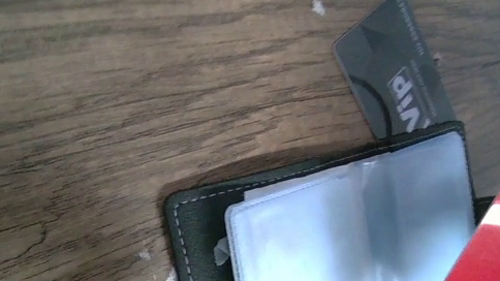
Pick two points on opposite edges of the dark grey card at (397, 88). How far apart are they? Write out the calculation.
Physical size: about 5.3 cm
Edges: (367, 17), (415, 129)
Apparent size = sqrt((415 - 367)^2 + (129 - 17)^2) = 122 px
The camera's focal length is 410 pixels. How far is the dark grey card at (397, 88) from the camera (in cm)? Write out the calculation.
Distance from the camera = focal length * physical size / apparent size = 410 * 5.3 / 122 = 17.8 cm
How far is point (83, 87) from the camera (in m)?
0.107
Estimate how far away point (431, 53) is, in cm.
18.6
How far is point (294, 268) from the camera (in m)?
0.130
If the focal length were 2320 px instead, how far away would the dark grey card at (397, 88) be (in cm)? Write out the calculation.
Distance from the camera = focal length * physical size / apparent size = 2320 * 5.3 / 122 = 100.8 cm
